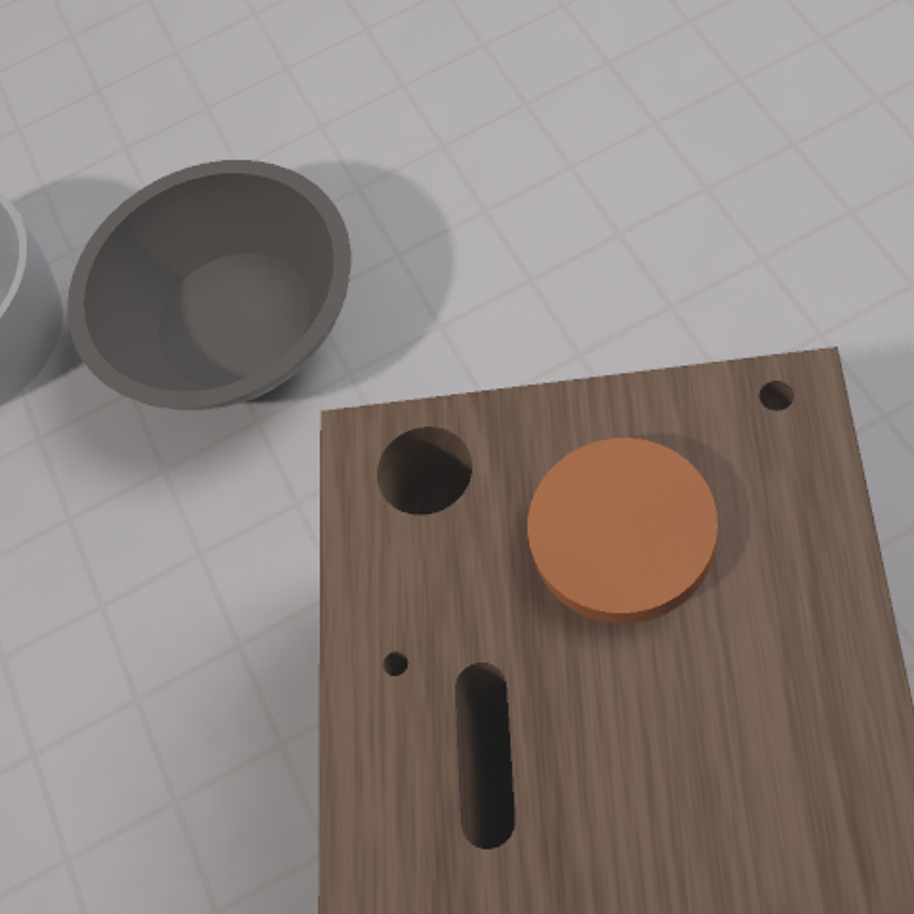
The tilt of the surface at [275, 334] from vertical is 90°.
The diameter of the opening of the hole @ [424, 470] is 2.0 centimetres.
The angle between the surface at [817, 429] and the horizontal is 0°.
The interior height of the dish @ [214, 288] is 2.1 centimetres.
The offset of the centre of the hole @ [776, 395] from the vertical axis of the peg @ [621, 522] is 4.2 centimetres.
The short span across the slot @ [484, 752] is 1.0 centimetres.
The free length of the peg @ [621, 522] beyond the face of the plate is 0.6 centimetres.
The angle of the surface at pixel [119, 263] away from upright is 28°.
